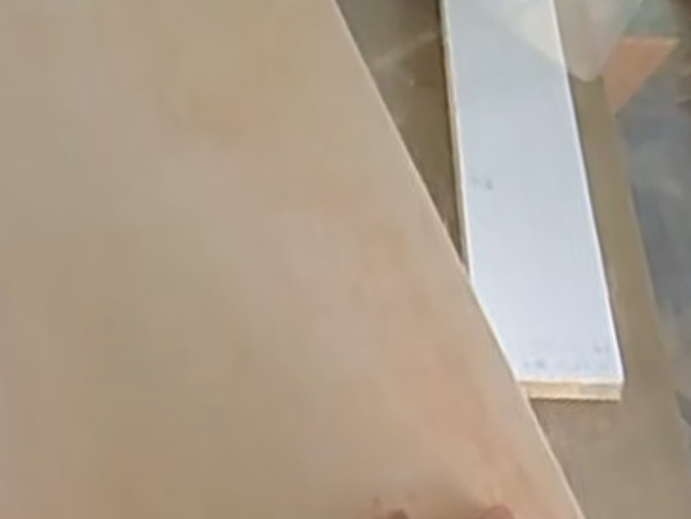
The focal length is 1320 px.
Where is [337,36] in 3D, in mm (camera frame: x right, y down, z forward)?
(-4, -114, 671)

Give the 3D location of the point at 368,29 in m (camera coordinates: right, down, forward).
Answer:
(0.016, -0.160, 0.911)

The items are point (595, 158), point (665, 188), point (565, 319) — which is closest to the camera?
point (565, 319)

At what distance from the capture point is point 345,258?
1.922 ft

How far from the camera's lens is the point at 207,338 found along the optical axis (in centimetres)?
55.2

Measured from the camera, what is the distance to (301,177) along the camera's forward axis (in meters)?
0.61

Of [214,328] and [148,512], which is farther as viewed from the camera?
[214,328]

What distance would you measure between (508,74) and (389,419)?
1.314ft

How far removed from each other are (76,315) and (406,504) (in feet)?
0.52

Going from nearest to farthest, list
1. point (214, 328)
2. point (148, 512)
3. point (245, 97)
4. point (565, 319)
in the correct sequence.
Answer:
point (148, 512) → point (214, 328) → point (245, 97) → point (565, 319)

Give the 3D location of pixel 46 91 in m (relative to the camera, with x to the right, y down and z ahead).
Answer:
(-0.142, -0.080, 0.624)

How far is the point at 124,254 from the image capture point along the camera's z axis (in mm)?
572

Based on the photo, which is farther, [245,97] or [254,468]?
[245,97]

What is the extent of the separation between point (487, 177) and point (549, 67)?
111 mm

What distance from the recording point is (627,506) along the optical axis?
27.07 inches

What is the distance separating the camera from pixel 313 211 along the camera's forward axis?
23.62 inches

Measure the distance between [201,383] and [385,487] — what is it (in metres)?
0.09

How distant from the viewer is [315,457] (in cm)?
52.4

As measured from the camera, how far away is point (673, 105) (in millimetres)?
2080

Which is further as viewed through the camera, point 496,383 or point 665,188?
point 665,188

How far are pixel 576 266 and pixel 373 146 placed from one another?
0.660 ft

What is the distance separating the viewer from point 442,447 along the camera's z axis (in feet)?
1.74

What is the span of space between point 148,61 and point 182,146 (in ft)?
0.19
